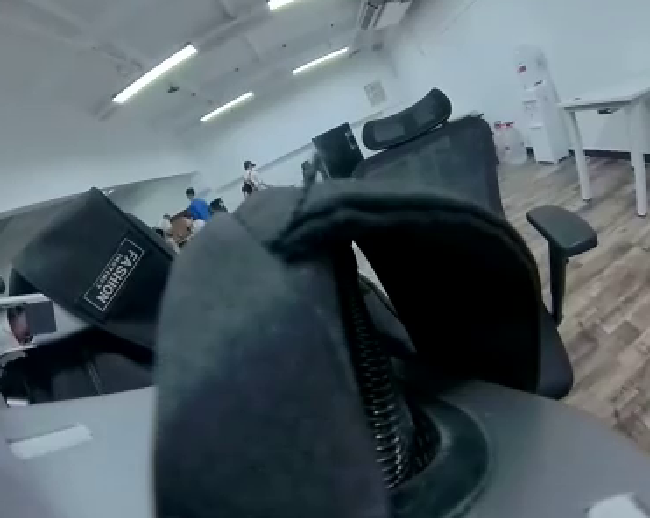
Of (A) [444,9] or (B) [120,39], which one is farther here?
(A) [444,9]

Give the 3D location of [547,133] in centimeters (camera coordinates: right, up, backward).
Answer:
(239.8, 124.8, -211.2)

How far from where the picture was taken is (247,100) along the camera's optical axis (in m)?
4.903

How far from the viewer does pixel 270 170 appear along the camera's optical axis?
5483 mm

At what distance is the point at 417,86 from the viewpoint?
14.843ft

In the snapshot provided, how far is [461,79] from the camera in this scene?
328.6 cm

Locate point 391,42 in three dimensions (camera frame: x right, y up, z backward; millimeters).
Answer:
(1430, 4538, -4378)

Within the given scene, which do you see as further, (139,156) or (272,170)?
(272,170)

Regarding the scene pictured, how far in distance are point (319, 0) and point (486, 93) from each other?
3.038 meters

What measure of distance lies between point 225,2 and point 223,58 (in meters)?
1.447

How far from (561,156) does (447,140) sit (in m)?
2.657

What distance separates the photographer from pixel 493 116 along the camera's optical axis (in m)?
3.119

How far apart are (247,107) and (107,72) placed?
2.886m

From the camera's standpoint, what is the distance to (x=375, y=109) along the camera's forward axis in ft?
16.044

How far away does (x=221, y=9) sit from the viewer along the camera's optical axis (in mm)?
2549

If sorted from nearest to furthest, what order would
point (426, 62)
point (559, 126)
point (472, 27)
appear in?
point (559, 126)
point (472, 27)
point (426, 62)

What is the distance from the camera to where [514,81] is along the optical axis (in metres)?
2.366

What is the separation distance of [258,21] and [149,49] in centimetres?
168.8

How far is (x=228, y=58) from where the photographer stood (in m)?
3.805

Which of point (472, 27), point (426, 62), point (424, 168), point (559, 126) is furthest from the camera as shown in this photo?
point (426, 62)

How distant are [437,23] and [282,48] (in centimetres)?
300.7

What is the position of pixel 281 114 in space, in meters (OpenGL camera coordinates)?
(-0.946, 3.018, -5.004)

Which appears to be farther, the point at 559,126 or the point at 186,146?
the point at 186,146
